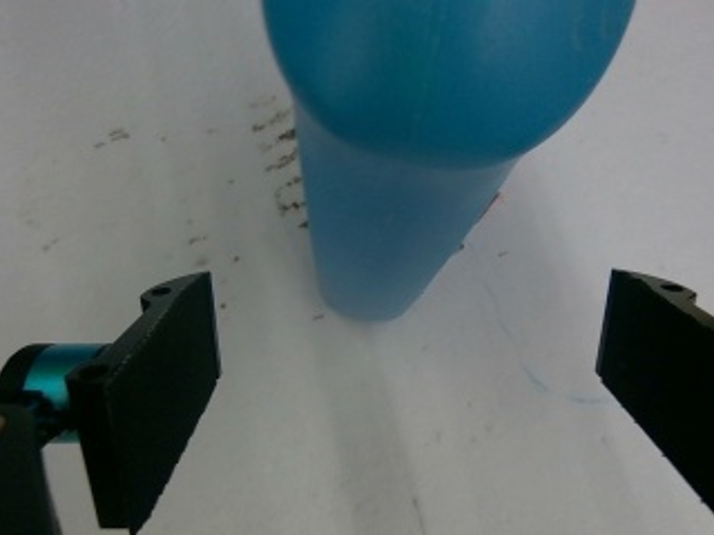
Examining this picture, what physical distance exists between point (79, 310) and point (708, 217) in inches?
11.41

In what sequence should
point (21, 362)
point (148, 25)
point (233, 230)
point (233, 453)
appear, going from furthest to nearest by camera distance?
point (148, 25)
point (233, 230)
point (233, 453)
point (21, 362)

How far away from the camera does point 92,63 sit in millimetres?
235

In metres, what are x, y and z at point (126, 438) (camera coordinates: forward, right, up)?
(0.068, -0.033, -0.024)

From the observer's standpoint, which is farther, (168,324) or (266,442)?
(266,442)

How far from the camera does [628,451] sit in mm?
201

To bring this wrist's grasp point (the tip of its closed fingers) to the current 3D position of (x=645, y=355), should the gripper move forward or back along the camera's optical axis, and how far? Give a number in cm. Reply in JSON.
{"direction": "back", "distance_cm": 2.3}

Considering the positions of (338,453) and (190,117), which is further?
(190,117)

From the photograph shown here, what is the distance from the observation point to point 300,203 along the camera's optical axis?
22.2 cm

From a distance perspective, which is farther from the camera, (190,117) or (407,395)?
(190,117)

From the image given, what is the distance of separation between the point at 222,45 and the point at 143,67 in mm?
39

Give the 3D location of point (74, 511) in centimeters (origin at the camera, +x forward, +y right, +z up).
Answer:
(18.7, -11.0, -9.5)

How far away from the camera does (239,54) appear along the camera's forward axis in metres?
0.239

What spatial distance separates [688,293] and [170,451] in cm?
9.6

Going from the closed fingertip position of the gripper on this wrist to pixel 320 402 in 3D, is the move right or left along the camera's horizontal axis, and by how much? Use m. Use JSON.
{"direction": "left", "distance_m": 0.024}

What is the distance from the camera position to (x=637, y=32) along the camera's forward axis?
0.832 feet

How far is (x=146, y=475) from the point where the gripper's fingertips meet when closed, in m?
0.061

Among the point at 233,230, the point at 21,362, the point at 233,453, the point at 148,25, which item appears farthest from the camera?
the point at 148,25

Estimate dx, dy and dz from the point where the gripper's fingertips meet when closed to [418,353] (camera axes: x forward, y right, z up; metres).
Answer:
(0.095, 0.018, -0.028)

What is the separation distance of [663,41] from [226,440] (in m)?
0.290

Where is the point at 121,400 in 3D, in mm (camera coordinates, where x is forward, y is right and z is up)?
(67, -33, -19)

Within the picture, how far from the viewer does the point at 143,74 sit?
0.235 metres

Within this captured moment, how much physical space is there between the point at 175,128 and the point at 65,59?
0.067 meters

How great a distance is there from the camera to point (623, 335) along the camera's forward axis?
9.6cm

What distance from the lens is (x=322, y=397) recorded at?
7.92 inches

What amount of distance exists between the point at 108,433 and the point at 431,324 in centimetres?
16.0

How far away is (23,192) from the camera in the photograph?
0.715 ft
